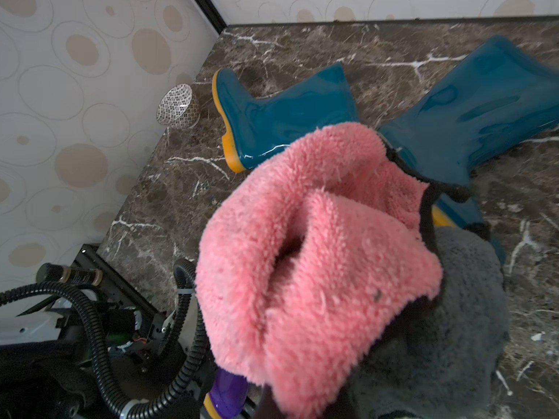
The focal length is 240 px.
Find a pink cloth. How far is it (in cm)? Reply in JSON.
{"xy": [316, 260], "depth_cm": 6.5}
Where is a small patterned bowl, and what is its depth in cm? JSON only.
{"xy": [177, 110], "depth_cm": 61.9}
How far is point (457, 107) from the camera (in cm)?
38.2
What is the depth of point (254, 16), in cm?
71.5
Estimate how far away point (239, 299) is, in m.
0.065
